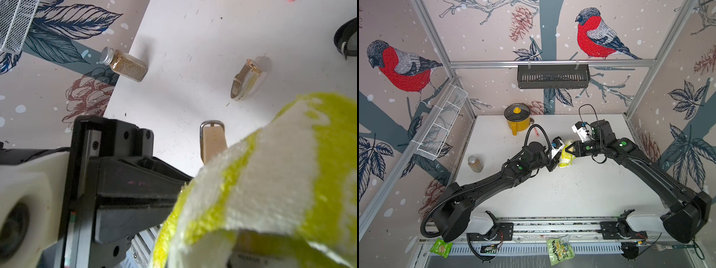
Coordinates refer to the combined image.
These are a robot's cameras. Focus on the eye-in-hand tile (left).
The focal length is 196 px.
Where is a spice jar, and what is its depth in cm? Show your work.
Location: (126, 64)
Edge pixels: (118, 73), (128, 53)
Size in the image = √((128 − 118)² + (73 − 53)²) = 22 px
Physical size ≈ 5.7 cm
Distance from the camera = focal length × physical size / size in the image = 196 × 5.7 / 22 = 50.8 cm
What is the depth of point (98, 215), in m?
0.118
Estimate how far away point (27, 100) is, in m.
0.574
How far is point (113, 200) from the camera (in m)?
0.123
